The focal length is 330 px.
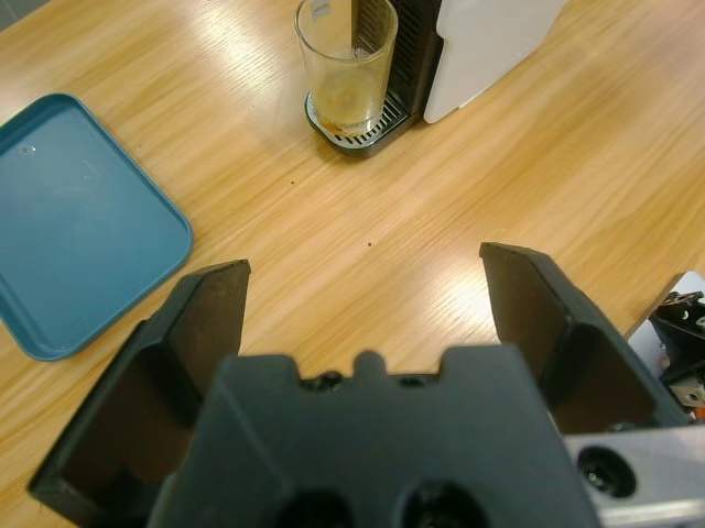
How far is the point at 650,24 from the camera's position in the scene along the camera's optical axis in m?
0.382

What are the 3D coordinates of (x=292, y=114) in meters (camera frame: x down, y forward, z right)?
(-0.175, 0.336, -0.069)

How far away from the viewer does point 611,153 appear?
0.338 metres

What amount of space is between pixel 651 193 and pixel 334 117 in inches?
12.88

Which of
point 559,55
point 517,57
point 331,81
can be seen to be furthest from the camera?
point 559,55

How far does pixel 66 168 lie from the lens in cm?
31.3

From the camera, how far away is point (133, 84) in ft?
1.108

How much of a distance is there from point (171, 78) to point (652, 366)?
543mm

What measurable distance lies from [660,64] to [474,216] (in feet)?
1.031

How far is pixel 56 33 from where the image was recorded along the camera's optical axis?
35.0cm

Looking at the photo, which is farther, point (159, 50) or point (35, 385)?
point (159, 50)

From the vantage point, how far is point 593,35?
372 mm

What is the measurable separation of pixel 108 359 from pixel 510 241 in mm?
375

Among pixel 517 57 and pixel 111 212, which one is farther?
pixel 517 57

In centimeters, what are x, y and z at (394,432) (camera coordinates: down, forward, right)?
(2.1, 4.7, 0.5)

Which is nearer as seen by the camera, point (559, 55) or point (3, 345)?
point (3, 345)

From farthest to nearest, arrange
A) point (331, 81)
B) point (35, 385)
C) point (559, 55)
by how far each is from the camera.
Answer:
point (559, 55) > point (35, 385) > point (331, 81)

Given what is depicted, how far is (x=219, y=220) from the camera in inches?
12.13

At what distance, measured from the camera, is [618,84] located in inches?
14.10

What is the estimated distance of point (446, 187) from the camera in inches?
12.71

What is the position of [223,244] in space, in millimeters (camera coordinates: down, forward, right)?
(-38, 303, -127)

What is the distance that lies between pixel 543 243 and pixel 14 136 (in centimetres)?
53.7

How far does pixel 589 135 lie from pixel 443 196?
0.176 metres
